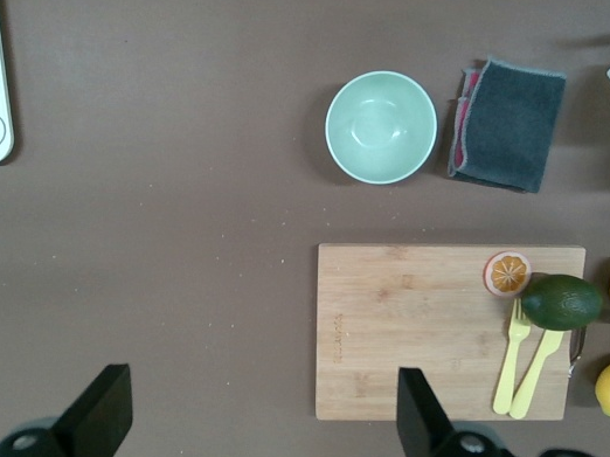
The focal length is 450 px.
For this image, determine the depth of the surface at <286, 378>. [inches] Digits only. 23.8
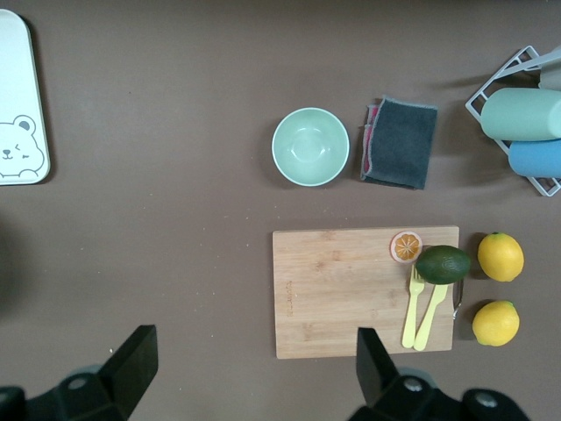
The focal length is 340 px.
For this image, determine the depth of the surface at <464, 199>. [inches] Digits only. 23.5
